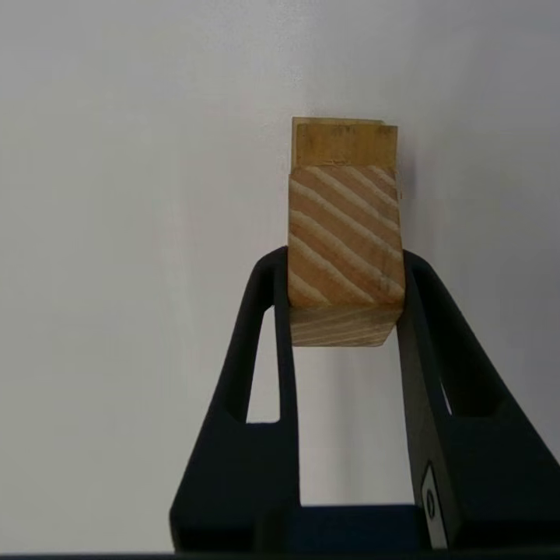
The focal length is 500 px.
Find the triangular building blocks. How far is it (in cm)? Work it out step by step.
Location: (344, 249)
Edges: (288, 232), (400, 232)
Size in the image = 400 - 288 = 112 px
Actual size: about 2.6 cm
Depth = focal length * actual size / size in the image = 500 * 2.6 / 112 = 11.6 cm
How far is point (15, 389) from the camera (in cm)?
24.3
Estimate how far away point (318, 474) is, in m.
0.232
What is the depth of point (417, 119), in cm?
18.1
